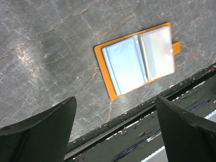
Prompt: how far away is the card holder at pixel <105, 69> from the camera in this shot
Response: 10.2 inches

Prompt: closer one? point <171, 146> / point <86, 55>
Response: Point <171, 146>

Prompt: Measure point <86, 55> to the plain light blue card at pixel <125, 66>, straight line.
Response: 2.8 inches

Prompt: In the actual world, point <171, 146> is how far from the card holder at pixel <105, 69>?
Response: 6.9 inches

